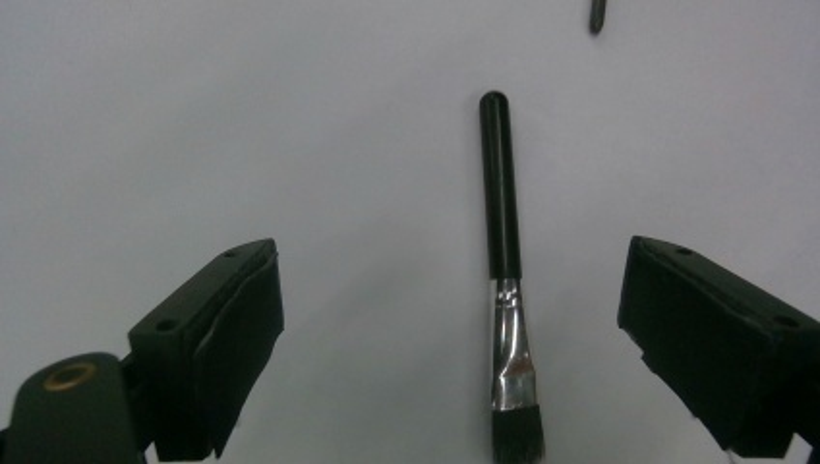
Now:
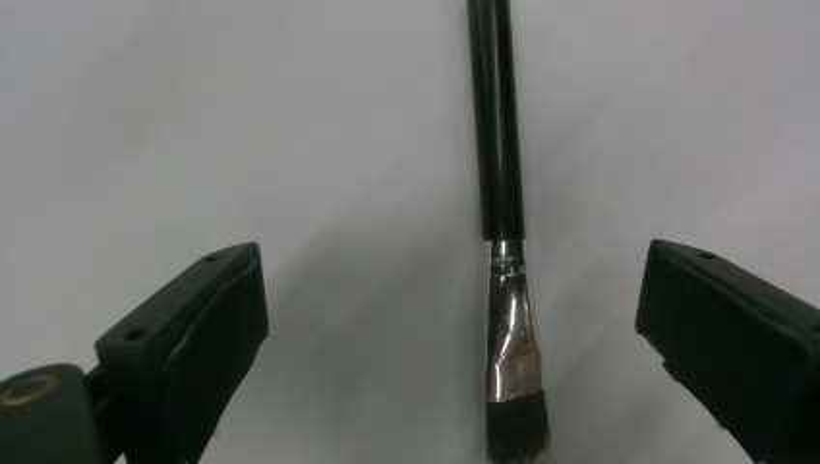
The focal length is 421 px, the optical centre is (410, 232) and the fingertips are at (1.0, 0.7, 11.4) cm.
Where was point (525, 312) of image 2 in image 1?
[523, 336]
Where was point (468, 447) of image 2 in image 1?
[477, 453]
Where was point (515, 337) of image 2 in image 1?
[515, 355]
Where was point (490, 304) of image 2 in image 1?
[494, 330]
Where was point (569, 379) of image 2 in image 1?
[560, 399]
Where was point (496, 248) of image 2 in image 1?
[500, 285]
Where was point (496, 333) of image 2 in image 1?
[500, 352]
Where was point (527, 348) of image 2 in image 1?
[524, 366]
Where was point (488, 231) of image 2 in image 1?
[493, 271]
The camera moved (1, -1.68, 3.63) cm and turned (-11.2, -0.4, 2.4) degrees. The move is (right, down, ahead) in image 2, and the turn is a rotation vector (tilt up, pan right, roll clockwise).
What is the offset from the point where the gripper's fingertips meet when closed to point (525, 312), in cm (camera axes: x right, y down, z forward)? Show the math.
Same point in image 1: (523, 336)
Lens distortion: small
With the camera's turn undone = (523, 336) rotated by (11.2, 0.4, -2.4) degrees = (526, 247)
Parallax in y = 247 - 312 = -65 px
Pixels from centre = 247 - 232 = 15 px
Depth = (focal length × move down - pixels from centre × move ahead) / parallax = (421 × (-1.68) - 15 × 3.63) / (-65) = (-707.28 - 54.45) / (-65) = -761.73 / (-65) = 11.7 cm
Right of the camera = (x - centre x) × depth / focal length = (525 - 410) × 11.7 / 421 = 3.2 cm
Down from the camera = (y - centre y) × depth / focal length = (312 - 232) × 11.7 / 421 = 2.2 cm
From the fingertips = (right, down, depth) - fingertips = (3.2, 2.2, 11.7) - (1.0, 0.7, 11.4) = (2.2, 1.5, 0.3) cm
Is that point where the fingertips would close? maybe
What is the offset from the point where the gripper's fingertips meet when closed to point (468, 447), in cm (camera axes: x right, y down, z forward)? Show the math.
Same point in image 1: (477, 453)
Lens distortion: small
With the camera's turn undone = (477, 453) rotated by (11.2, 0.4, -2.4) degrees = (482, 354)
Parallax in y = 354 - 447 = -93 px
Pixels from centre = 354 - 232 = 122 px
Depth = (focal length × move down - pixels from centre × move ahead) / parallax = (421 × (-1.68) - 122 × 3.63) / (-93) = (-707.28 - 442.86) / (-93) = -1150.14 / (-93) = 12.4 cm
Right of the camera = (x - centre x) × depth / focal length = (468 - 410) × 12.4 / 421 = 1.7 cm
Down from the camera = (y - centre y) × depth / focal length = (447 - 232) × 12.4 / 421 = 6.3 cm
From the fingertips = (right, down, depth) - fingertips = (1.7, 6.3, 12.4) - (1.0, 0.7, 11.4) = (0.7, 5.6, 1.0) cm
Is that point where the fingertips would close? no
